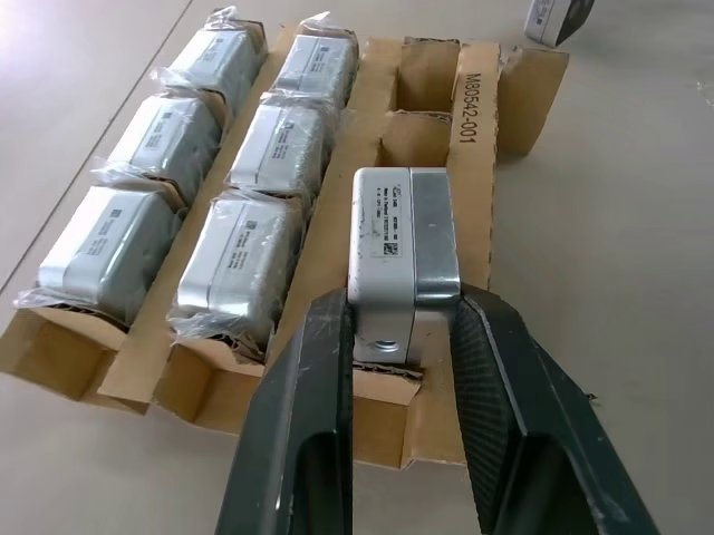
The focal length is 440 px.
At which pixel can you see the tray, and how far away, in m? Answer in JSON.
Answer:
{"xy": [474, 146], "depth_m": 0.164}

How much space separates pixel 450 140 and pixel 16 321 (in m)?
0.157

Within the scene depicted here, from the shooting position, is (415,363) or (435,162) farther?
(435,162)

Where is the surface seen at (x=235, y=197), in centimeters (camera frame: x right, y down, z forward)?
(-3.8, -2.3, 13.8)

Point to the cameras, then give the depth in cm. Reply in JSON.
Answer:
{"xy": [240, 262], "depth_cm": 12.4}

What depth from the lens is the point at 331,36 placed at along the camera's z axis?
0.184m

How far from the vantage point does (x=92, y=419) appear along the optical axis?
15.0cm

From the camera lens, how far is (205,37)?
0.186m

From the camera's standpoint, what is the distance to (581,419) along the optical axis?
6.1 cm

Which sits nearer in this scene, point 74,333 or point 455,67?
point 74,333

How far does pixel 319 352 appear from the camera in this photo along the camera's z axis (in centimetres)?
7.1

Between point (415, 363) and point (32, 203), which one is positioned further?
point (32, 203)

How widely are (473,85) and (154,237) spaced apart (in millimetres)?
138

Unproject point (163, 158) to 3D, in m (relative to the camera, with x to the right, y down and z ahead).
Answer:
(-0.066, -0.038, 0.149)

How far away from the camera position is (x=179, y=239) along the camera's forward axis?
0.486 ft

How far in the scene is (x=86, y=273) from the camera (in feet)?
0.413

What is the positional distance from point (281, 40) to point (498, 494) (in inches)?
8.05

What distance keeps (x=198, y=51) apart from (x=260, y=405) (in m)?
0.167

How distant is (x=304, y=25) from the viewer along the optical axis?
0.618 ft
